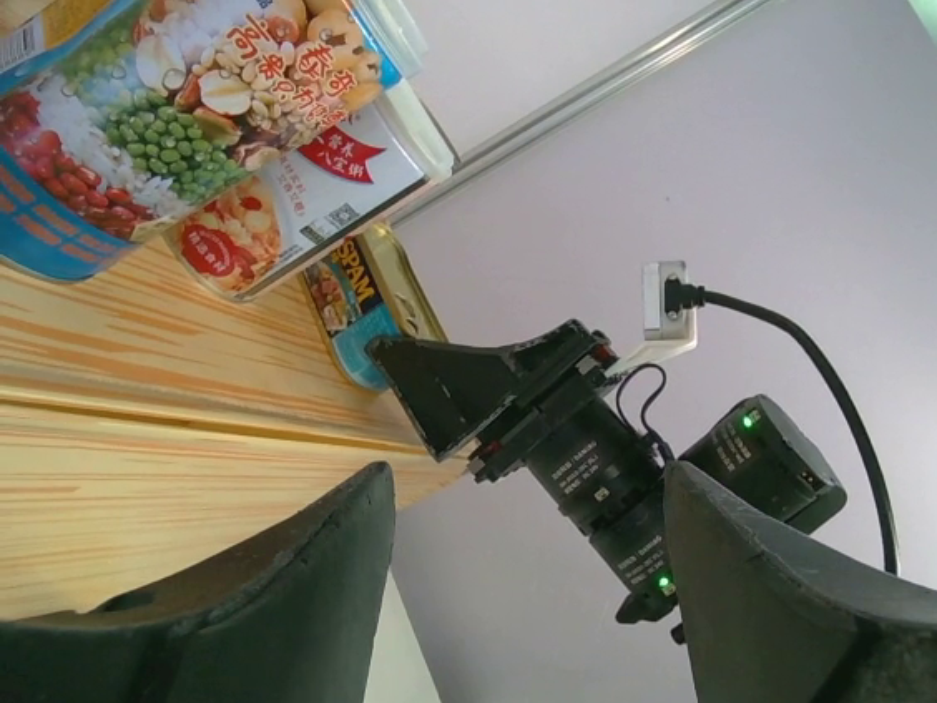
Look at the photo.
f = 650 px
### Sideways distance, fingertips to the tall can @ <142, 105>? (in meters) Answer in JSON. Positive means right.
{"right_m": -0.107}

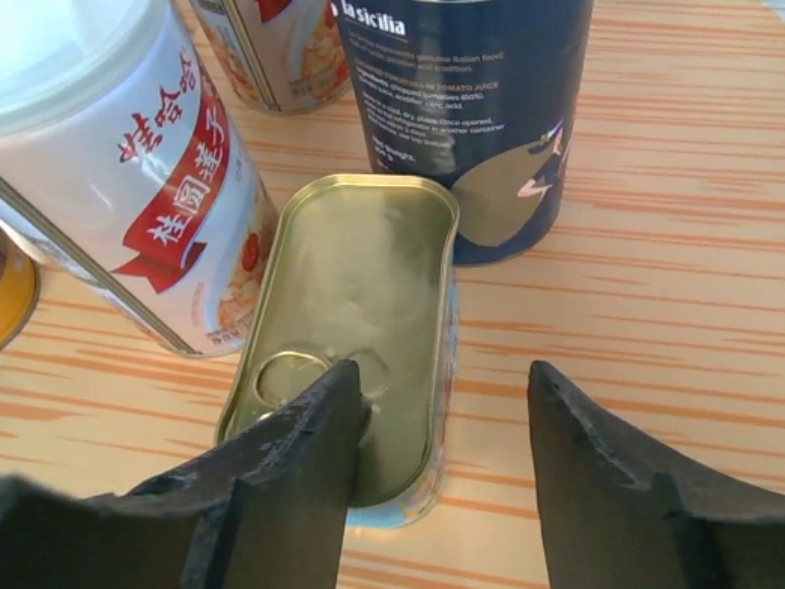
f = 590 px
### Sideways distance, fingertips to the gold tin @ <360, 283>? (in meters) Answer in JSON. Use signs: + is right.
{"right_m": -0.023}

